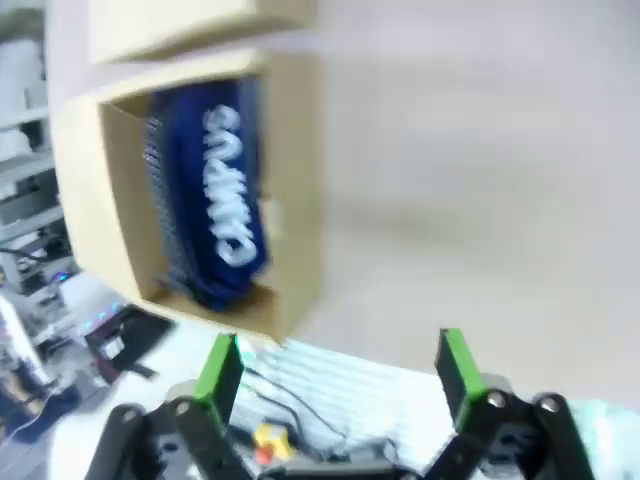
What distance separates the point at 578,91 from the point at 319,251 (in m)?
0.268

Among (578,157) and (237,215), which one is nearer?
(578,157)

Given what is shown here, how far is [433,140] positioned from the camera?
0.264 metres

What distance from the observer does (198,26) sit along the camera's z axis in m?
0.200

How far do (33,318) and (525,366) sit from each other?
223.4cm

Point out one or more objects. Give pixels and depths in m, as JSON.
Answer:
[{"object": "box", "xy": [296, 201], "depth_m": 0.284}, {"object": "pouch", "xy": [221, 189], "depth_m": 0.310}]

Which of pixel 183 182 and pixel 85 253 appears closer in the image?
pixel 183 182

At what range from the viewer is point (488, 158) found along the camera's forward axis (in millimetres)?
252

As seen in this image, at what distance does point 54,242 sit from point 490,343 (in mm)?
2283

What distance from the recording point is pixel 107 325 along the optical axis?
1746 millimetres

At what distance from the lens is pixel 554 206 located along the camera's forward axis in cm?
24.3

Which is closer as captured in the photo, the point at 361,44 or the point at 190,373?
the point at 361,44

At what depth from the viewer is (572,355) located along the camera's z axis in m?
0.283

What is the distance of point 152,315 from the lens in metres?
1.860

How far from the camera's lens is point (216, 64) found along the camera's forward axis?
0.704 feet

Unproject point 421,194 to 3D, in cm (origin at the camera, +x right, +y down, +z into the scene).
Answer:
(8.3, -4.2, 28.6)

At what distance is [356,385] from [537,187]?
0.480 m

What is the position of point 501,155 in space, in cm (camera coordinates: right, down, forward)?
(13.9, -6.9, 24.6)
